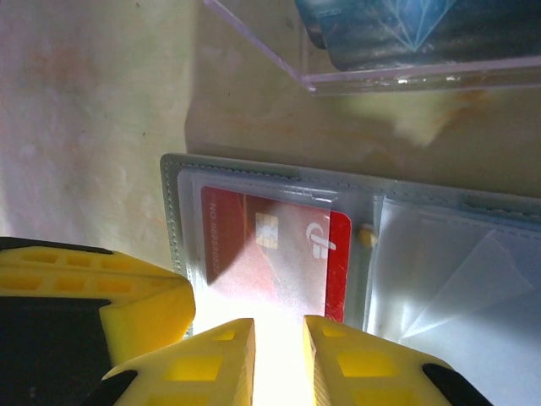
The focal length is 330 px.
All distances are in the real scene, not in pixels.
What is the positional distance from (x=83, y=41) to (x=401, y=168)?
14.8 centimetres

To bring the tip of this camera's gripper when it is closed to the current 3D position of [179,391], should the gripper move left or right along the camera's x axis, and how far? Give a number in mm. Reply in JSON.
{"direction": "left", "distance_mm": 18}

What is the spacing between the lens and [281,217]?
0.10 metres

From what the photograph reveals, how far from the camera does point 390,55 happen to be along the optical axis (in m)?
0.07

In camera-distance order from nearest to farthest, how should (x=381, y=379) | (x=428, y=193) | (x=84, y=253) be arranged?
1. (x=381, y=379)
2. (x=428, y=193)
3. (x=84, y=253)

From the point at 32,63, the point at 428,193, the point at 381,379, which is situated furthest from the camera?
the point at 32,63

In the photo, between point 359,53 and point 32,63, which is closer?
point 359,53

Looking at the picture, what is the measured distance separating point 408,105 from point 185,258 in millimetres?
98

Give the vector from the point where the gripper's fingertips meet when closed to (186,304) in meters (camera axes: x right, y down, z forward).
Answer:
(-0.032, -0.001, 0.024)

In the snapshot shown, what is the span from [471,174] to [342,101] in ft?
0.12

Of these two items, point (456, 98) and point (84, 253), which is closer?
point (456, 98)

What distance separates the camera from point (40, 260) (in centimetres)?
11.0

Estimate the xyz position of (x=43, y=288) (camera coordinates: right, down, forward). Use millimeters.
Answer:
(-66, 24, 93)

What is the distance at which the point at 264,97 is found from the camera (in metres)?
0.10

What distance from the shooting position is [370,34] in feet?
0.21

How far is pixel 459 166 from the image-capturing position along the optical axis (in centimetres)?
7.5

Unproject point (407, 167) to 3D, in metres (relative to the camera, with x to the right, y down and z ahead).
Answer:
(0.033, -0.009, 0.082)

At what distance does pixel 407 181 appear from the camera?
0.08 m

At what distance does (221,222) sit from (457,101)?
7.7 centimetres

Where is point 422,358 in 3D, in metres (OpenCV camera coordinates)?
(0.030, 0.031, 0.066)

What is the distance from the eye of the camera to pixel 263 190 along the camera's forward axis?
10.1 cm

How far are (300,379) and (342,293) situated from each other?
0.04 metres

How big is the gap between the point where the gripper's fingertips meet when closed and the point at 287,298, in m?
0.01

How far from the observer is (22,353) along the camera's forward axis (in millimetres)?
79

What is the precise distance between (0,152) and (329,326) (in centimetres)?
28.0

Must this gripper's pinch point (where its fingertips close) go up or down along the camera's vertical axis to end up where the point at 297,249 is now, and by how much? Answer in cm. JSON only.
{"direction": "up", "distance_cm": 2.3}

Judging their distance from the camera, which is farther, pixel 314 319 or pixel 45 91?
pixel 45 91
